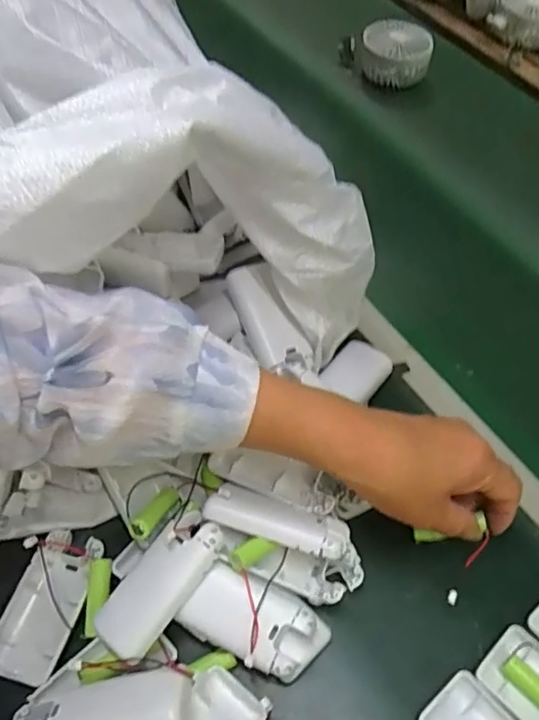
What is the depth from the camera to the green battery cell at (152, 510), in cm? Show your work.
Edges: (134, 535), (178, 490)
Physical span across the line of sight ≈ 4.3 cm
Span in the image = sqrt((178 - 134)^2 + (535 - 490)^2) = 63 px
Focal length ≈ 560 px
Depth = focal length * physical span / span in the image = 560 * 4.3 / 63 = 38.2 cm
